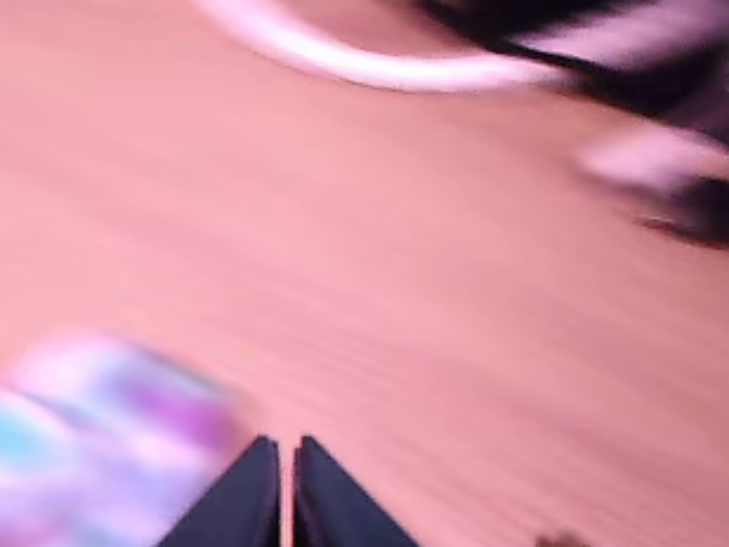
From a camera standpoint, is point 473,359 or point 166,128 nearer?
point 473,359

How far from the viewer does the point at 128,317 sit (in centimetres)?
31.5

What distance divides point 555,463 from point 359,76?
138 millimetres

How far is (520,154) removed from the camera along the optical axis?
34.2 centimetres

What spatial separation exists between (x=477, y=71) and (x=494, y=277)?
0.069 m

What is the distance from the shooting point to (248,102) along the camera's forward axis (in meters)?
0.353

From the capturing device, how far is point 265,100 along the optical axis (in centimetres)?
35.3

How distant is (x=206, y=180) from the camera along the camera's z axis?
338 millimetres

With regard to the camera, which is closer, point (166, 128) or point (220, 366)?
point (220, 366)

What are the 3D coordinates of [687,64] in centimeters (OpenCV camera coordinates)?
(10.0, -6.5, 34.3)

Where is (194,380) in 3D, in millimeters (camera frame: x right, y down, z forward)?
(-49, 31, 304)

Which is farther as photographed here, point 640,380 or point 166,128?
point 166,128

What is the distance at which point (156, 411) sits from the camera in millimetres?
281

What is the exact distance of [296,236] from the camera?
1.076 ft

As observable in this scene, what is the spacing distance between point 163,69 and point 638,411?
7.40 inches

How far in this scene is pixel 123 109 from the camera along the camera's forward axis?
0.352 m

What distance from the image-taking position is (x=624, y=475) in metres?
0.292

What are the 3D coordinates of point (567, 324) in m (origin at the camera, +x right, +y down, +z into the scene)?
(0.058, 0.014, 0.314)

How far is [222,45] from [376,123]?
0.206 feet

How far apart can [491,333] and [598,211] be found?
5.3 centimetres

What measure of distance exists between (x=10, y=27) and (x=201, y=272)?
125 mm
